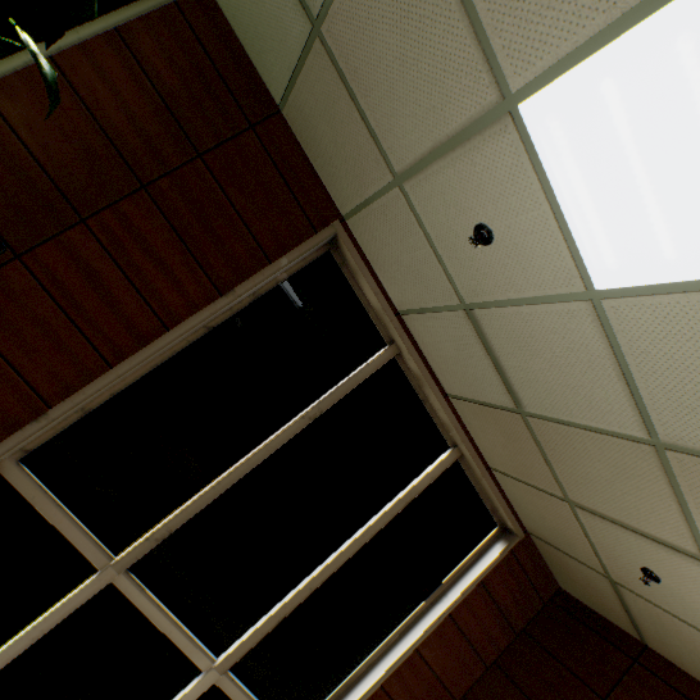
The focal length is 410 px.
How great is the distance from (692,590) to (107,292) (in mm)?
4770

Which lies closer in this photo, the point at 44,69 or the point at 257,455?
the point at 44,69

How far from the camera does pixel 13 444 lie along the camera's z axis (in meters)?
2.81

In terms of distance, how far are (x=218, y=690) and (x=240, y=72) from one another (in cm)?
540

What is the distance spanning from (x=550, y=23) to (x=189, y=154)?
2595 mm

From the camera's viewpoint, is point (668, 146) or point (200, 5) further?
point (200, 5)

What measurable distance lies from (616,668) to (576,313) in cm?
403

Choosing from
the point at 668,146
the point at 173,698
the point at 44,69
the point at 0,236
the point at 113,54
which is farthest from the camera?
the point at 173,698

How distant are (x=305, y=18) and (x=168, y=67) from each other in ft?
4.08

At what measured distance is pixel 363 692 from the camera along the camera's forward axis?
4.00m

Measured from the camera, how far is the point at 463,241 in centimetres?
267

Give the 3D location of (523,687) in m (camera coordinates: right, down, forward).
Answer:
(1.84, 3.59, 4.28)

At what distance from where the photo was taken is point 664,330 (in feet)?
6.42

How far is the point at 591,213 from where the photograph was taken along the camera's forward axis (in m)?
1.90

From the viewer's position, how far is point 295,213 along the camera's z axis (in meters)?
3.57

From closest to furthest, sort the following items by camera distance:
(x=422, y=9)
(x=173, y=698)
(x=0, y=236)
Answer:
(x=422, y=9) → (x=0, y=236) → (x=173, y=698)

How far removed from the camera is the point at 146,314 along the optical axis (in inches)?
124

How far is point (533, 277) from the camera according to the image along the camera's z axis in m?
2.38

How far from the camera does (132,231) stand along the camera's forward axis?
3086mm

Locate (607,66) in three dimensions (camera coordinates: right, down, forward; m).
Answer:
(0.91, -1.00, 1.54)

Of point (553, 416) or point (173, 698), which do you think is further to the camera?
point (173, 698)

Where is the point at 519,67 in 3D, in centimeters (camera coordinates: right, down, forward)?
(69, -116, 177)

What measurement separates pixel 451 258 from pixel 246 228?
5.54 ft
